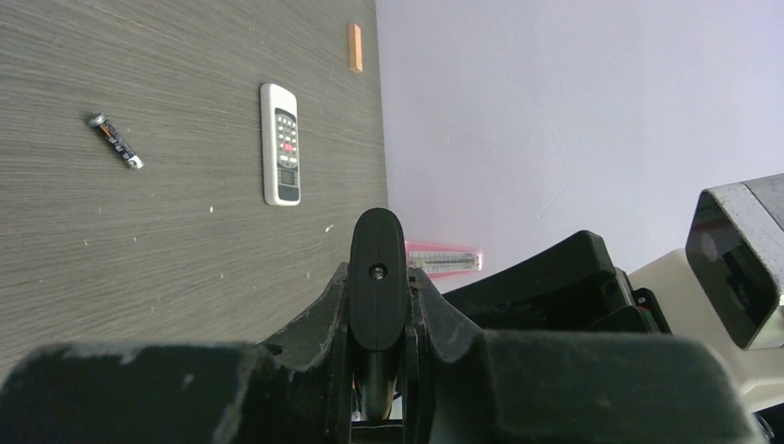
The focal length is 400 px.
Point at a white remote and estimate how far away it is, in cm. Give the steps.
Location: (279, 142)
Opposite edges: (277, 85), (283, 206)
Apparent span = sqrt((283 - 277)^2 + (206 - 85)^2) = 121 px
Physical span: about 13.4 cm
Depth = focal length * physical span / apparent span = 400 * 13.4 / 121 = 44.3 cm
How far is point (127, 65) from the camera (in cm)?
28.4
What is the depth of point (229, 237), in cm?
37.9
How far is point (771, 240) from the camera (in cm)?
11.7
